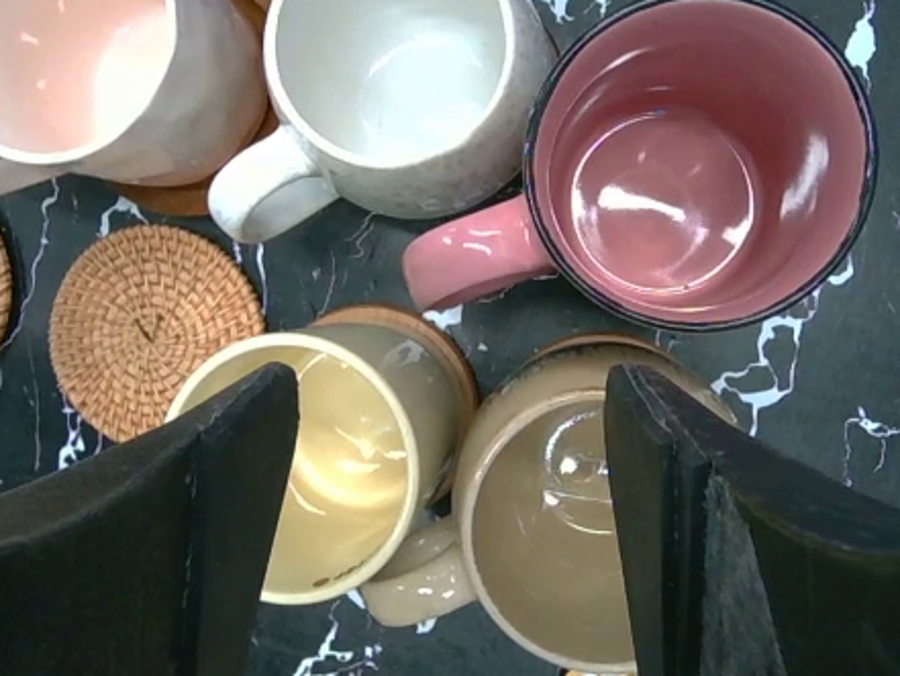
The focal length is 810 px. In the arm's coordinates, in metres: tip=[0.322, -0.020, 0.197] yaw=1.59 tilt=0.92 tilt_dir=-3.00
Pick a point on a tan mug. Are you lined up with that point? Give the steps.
Tan mug: at (525, 544)
Spot straight below the gripper: (527, 343)
Offset right in the image ≈ 0.004 m
Offset up in the image ≈ -0.070 m
Image right, in the arm's axes = (cos(yaw), sin(yaw)) = (cos(1.59), sin(1.59)) = (-0.019, 1.000)
Image up, in the arm's axes = (-sin(yaw), cos(yaw)) = (-1.000, -0.019)
Move = offset right * image right + offset up * image up = 0.004 * (-0.019, 1.000) + (-0.070) * (-1.000, -0.019) = (0.070, 0.005) m
New position = tip + move = (0.322, -0.020) + (0.070, 0.005) = (0.392, -0.015) m
Length of the move = sqrt(0.070^2 + 0.005^2) = 0.070 m
Lined up (within 0.02 m)? 0.070 >= 0.02, so no
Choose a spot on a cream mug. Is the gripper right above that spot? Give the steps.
Cream mug: at (80, 50)
Spot straight below the gripper: (527, 343)
Offset right in the image ≈ -0.165 m
Offset up in the image ≈ 0.110 m
Image right, in the arm's axes = (cos(yaw), sin(yaw)) = (cos(1.59), sin(1.59)) = (-0.019, 1.000)
Image up, in the arm's axes = (-sin(yaw), cos(yaw)) = (-1.000, -0.019)
Move = offset right * image right + offset up * image up = -0.165 * (-0.019, 1.000) + 0.110 * (-1.000, -0.019) = (-0.107, -0.167) m
New position = tip + move = (0.322, -0.020) + (-0.107, -0.167) = (0.215, -0.187) m
Length of the move = sqrt((-0.107)^2 + (-0.167)^2) = 0.198 m
Lined up (within 0.02 m)? 0.198 >= 0.02, so no
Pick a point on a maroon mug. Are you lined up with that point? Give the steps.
Maroon mug: at (703, 148)
Spot straight below the gripper: (527, 343)
Offset right in the image ≈ 0.069 m
Offset up in the image ≈ 0.076 m
Image right, in the arm's axes = (cos(yaw), sin(yaw)) = (cos(1.59), sin(1.59)) = (-0.019, 1.000)
Image up, in the arm's axes = (-sin(yaw), cos(yaw)) = (-1.000, -0.019)
Move = offset right * image right + offset up * image up = 0.069 * (-0.019, 1.000) + 0.076 * (-1.000, -0.019) = (-0.077, 0.068) m
New position = tip + move = (0.322, -0.020) + (-0.077, 0.068) = (0.245, 0.048) m
Length of the move = sqrt((-0.077)^2 + 0.068^2) = 0.103 m
Lined up (within 0.02 m)? 0.103 >= 0.02, so no
